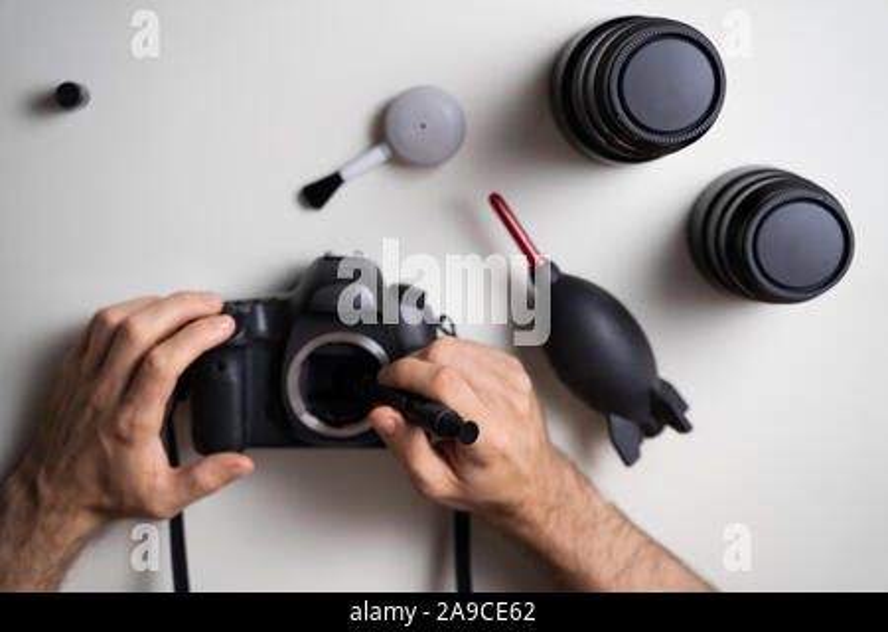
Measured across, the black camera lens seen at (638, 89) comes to 9 cm.
